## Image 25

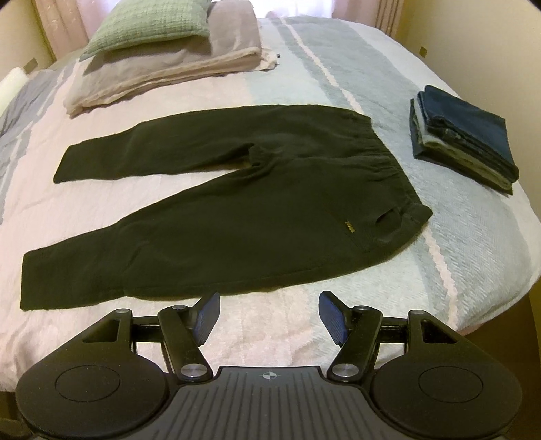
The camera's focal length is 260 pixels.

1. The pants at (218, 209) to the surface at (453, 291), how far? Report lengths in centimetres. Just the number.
45.2
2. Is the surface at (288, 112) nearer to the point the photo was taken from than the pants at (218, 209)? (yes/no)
No.
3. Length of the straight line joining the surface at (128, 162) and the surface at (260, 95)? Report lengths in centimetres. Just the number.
38.2
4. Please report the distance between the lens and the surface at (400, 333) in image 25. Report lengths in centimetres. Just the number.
7.7
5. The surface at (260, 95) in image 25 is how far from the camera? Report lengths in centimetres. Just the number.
63.9
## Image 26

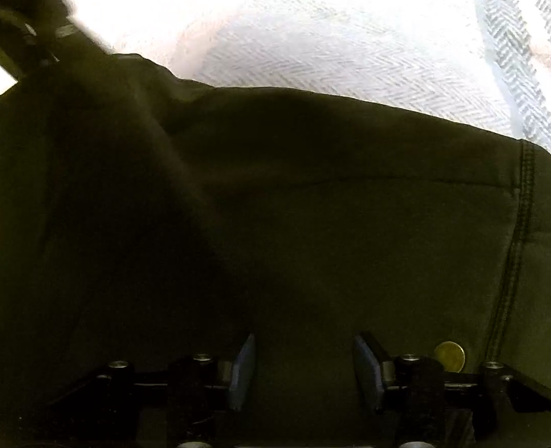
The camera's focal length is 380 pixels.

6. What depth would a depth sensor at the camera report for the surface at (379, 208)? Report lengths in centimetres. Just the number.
14.6
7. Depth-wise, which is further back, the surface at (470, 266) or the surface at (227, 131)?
surface at (227, 131)
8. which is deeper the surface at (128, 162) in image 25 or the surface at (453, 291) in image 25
surface at (128, 162) in image 25
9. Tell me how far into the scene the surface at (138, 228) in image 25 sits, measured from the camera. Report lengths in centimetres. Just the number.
40.6
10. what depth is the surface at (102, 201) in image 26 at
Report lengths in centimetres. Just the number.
15.1
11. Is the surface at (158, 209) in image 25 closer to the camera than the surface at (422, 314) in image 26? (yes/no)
No.
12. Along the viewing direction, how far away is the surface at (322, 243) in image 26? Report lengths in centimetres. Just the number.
14.3
